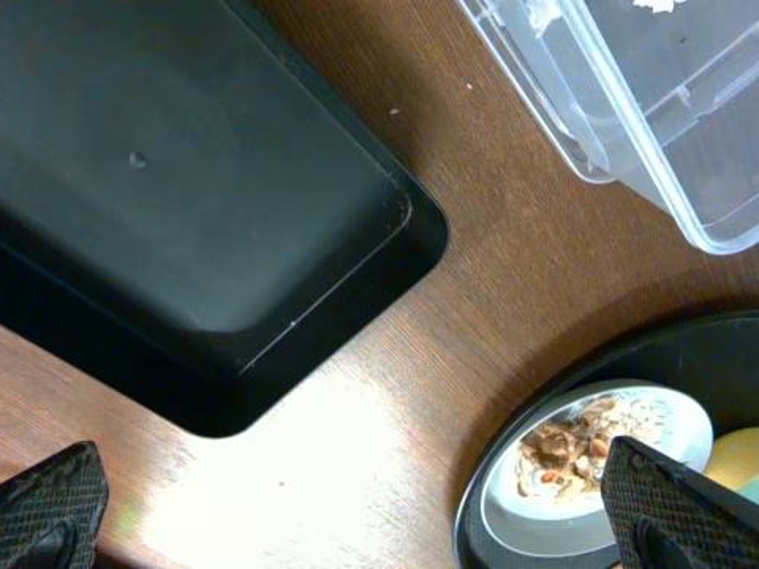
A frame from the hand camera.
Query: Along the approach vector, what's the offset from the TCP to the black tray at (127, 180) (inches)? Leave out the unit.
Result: 7.4
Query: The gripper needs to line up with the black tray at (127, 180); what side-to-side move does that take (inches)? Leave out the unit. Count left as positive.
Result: +4.7
